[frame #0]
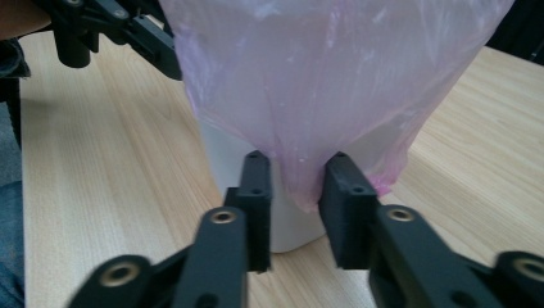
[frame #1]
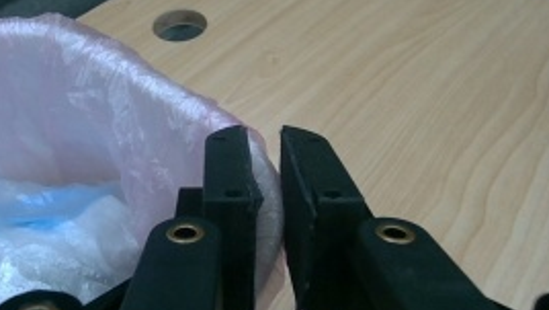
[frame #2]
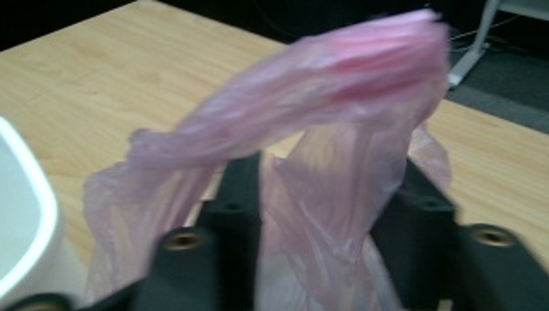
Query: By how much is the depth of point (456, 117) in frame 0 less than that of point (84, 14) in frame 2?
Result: 98.3 cm
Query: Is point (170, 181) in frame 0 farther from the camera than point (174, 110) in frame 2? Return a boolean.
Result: false
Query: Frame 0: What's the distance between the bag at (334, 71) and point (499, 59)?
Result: 45.9 cm
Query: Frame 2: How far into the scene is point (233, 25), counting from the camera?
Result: 168.0 cm
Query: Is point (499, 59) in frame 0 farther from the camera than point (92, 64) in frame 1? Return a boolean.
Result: true
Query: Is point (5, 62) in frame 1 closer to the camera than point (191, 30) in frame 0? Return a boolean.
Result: false
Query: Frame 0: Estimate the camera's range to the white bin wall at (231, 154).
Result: 14.4 cm
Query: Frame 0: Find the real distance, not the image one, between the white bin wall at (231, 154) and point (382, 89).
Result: 8.2 cm
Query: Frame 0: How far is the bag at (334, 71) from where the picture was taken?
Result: 8.1 cm
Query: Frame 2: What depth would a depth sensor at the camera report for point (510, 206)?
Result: 33.6 cm
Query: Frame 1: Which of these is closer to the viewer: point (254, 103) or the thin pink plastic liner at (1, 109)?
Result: the thin pink plastic liner at (1, 109)
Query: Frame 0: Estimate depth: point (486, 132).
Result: 27.7 cm
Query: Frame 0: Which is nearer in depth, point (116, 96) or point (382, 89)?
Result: point (382, 89)
